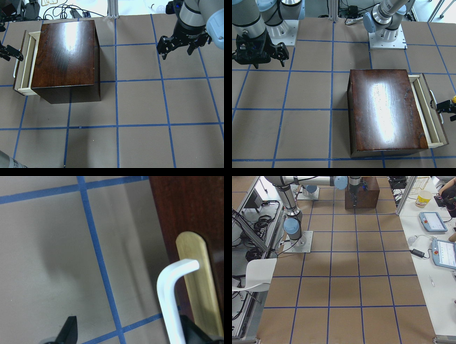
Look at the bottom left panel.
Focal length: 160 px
Query: Camera view: the handle at (171, 295) left or right of the gripper? Reply in plain English.
Result: From the hand's current position, the handle at (171, 295) is to the right.
Query: Tell me whether the hand should shift up or down, as the wrist camera sees it, to point at the handle at (171, 295). Reply in plain English.
Result: In this camera frame, the fingers aim at the handle at (171, 295) once they move up.
